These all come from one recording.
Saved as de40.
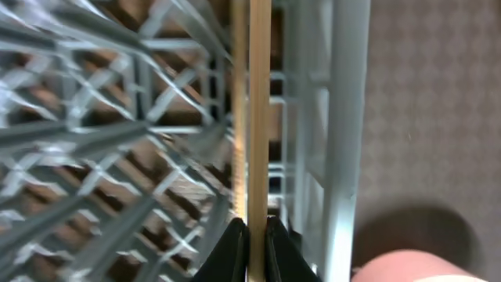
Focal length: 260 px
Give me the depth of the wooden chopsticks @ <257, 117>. Roughly 7.8cm.
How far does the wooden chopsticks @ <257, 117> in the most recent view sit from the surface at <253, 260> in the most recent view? Roughly 4.6cm in a straight line.
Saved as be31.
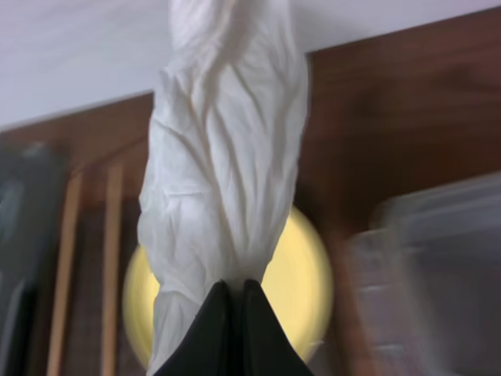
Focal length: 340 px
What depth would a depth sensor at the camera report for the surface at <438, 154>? Depth: 32.2cm.
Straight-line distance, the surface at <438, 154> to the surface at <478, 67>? Best guess: 10.7cm.
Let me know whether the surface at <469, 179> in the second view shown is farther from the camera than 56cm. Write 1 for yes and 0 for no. 0
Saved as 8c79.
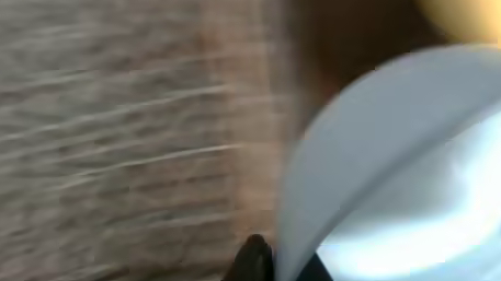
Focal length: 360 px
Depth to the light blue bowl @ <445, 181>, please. Somewhere near 11.5cm.
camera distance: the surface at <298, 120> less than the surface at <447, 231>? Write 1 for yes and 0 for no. 0
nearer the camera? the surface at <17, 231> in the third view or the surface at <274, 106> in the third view The surface at <274, 106> in the third view is closer.
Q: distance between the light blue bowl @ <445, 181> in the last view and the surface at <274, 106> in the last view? Looks like 20.1cm.
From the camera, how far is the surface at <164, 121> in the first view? That's 17.2cm.
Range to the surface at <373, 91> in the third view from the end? That's 17.8cm.
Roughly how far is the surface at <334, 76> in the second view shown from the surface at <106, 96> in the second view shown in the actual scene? 29.6cm or so.
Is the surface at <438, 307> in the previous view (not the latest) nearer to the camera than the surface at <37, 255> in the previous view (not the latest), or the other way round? The surface at <438, 307> in the previous view (not the latest) is closest.
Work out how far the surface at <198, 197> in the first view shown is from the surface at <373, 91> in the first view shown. Roughly 14.8cm in a straight line.
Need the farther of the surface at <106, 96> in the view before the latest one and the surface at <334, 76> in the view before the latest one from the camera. The surface at <106, 96> in the view before the latest one, by depth.
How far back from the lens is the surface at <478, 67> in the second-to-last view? Roughly 34.7cm from the viewpoint.
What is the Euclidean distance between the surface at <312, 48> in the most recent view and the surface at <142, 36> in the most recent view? Best guess: 17.4cm.
